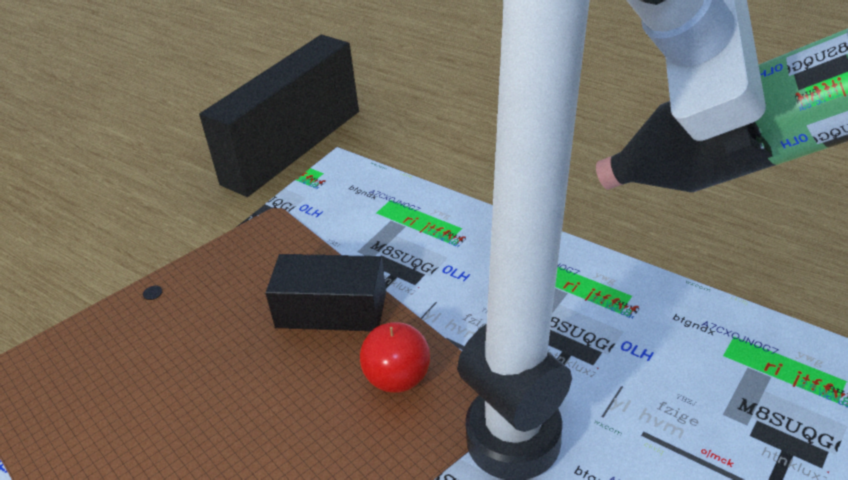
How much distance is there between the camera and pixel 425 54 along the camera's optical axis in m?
3.00

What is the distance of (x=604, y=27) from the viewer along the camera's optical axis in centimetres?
306.5

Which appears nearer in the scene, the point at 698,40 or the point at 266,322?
the point at 698,40

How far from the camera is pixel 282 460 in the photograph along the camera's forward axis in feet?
2.49

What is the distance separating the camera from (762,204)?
2.25 metres

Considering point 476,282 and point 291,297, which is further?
point 476,282

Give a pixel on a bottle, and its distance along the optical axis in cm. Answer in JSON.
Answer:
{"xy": [785, 125], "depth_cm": 68.4}

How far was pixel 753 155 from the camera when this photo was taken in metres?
0.69

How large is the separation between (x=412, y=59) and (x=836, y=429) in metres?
2.42

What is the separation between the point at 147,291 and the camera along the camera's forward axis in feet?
3.07

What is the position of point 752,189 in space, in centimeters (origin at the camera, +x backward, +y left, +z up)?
(-230.5, -91.2, 14.0)

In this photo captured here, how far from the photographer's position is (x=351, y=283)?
33.40 inches

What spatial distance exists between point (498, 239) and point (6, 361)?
1.915ft

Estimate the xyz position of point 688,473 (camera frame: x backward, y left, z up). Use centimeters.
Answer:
(-72.3, -23.0, -20.3)

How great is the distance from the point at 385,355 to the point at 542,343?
0.18 m

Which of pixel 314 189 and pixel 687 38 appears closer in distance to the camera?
pixel 687 38

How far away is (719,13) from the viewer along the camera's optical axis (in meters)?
0.62

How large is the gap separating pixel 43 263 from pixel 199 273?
5.019ft
